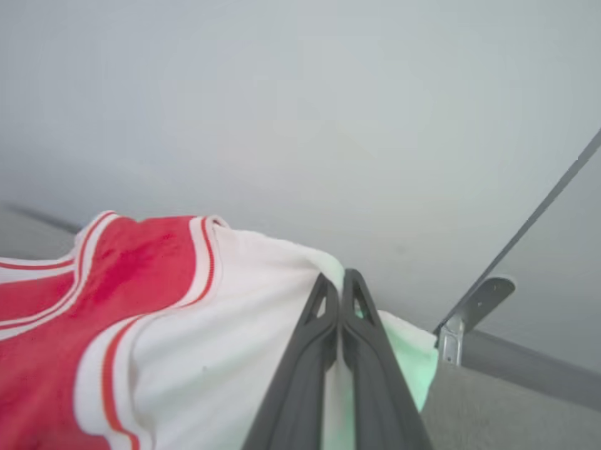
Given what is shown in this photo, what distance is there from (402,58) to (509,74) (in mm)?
79

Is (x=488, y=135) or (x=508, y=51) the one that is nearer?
(x=508, y=51)

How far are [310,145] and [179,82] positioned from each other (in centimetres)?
12.7

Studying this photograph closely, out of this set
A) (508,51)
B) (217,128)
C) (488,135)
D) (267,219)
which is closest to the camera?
(508,51)

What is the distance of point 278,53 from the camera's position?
243mm

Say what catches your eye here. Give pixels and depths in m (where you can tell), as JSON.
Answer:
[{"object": "metal bracket", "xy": [469, 309]}, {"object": "pale wall", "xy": [312, 94], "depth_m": 0.258}]

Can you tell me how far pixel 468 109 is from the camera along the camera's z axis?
233 millimetres

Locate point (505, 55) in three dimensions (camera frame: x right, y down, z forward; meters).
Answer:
(0.144, -0.120, 0.200)

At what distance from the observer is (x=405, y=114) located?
0.249 metres

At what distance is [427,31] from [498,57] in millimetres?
54

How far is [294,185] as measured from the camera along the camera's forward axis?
0.335 meters

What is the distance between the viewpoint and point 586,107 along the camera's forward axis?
21.7cm

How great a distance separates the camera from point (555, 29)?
0.182m

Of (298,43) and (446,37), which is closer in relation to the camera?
(446,37)

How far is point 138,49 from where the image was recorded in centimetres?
27.2

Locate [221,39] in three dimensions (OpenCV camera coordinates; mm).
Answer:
(-61, -145, 247)

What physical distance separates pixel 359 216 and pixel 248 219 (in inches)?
5.47

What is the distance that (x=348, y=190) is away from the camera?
0.320m
